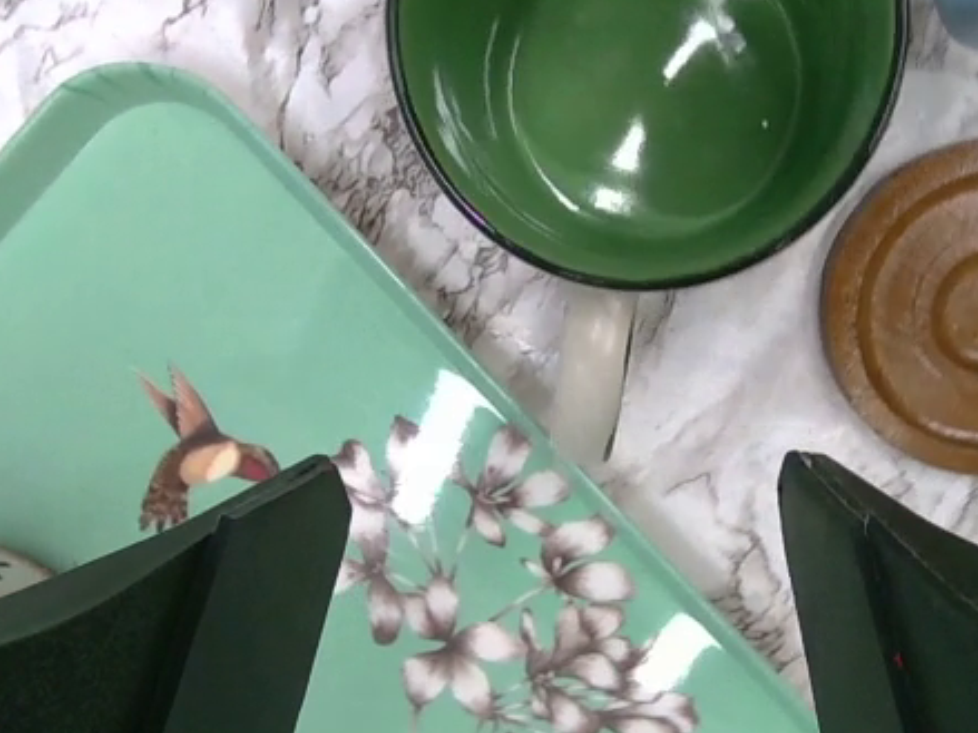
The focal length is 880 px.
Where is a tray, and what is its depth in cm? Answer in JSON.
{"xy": [83, 266], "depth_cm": 30.2}
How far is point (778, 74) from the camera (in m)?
0.257
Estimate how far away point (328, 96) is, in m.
0.289
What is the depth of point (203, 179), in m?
0.293
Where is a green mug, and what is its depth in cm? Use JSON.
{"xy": [647, 43], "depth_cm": 25.7}
